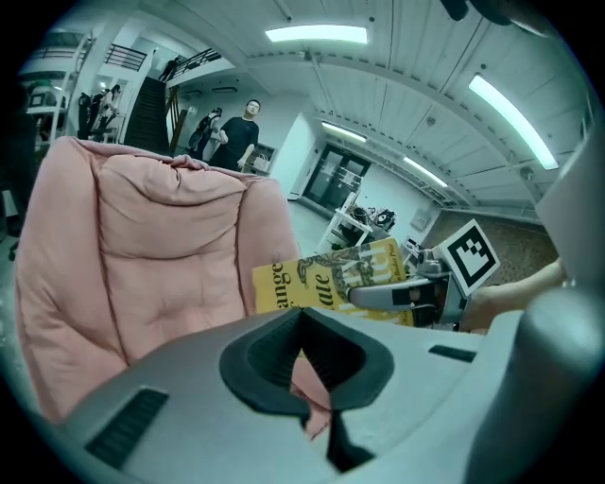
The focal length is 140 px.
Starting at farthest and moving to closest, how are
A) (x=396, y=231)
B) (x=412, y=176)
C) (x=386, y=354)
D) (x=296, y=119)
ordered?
(x=396, y=231)
(x=412, y=176)
(x=296, y=119)
(x=386, y=354)

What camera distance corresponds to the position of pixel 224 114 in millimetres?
3064

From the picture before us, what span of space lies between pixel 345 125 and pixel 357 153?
1.255 meters

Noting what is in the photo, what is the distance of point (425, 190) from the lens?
142.54 inches

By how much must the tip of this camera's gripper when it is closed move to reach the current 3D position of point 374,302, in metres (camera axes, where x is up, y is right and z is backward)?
(-0.026, 0.085, -0.047)

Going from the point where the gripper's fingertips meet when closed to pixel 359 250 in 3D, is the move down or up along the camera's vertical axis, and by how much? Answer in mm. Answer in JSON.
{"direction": "up", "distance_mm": 38}

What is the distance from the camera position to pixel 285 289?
0.706 feet

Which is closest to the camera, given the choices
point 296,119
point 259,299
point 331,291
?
point 331,291

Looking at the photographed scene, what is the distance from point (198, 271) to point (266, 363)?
36.1cm

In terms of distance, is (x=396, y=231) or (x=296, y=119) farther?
(x=396, y=231)

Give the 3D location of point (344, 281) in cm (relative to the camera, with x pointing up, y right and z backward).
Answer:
(-5.8, 6.2, -19.0)

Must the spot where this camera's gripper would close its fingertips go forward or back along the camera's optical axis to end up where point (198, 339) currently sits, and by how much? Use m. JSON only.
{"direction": "back", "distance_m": 0.054}

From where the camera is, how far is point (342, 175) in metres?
4.535

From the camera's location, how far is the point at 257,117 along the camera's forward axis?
2.933m

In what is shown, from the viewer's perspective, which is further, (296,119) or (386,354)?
(296,119)

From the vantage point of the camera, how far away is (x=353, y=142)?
12.098ft

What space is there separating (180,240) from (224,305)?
0.214 m

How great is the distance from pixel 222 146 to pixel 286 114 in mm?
2146

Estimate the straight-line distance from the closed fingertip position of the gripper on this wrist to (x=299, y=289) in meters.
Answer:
0.100

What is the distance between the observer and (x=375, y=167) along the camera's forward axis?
4131 millimetres

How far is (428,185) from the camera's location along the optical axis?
3267 millimetres

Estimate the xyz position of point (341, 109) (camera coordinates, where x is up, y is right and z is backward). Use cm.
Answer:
(307.5, 98.8, -260.0)

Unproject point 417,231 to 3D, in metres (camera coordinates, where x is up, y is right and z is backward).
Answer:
(0.290, 4.089, -4.153)

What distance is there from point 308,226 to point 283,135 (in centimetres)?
227.7

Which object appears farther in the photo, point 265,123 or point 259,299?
point 265,123

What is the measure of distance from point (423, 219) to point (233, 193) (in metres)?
5.769

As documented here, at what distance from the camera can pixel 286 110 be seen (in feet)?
8.917
